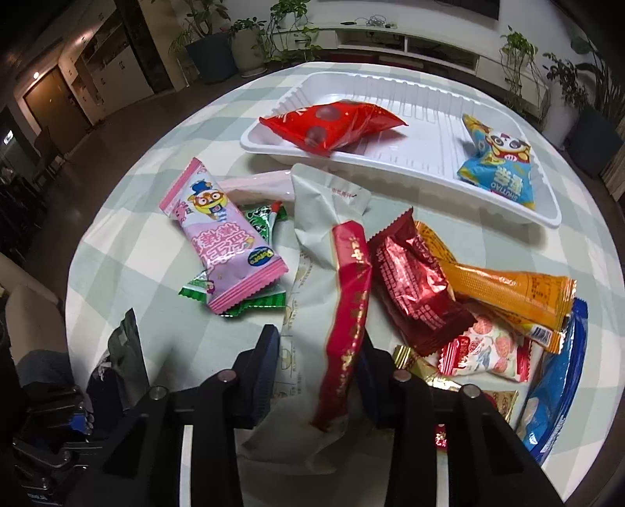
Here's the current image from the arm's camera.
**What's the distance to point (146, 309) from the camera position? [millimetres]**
144 mm

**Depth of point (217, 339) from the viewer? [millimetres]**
131 mm

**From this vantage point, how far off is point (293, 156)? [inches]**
6.1 in

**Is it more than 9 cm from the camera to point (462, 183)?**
yes

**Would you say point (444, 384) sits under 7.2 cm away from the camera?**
no

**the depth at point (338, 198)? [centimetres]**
11.3 cm

